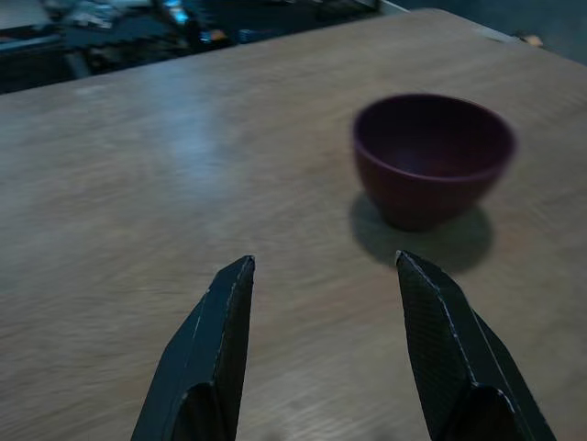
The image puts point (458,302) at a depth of 7.6cm.
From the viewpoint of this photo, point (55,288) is 22.4cm away.
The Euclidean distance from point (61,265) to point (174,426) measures 21.9cm.
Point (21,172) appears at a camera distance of 31.0cm.
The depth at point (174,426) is 6.0cm.
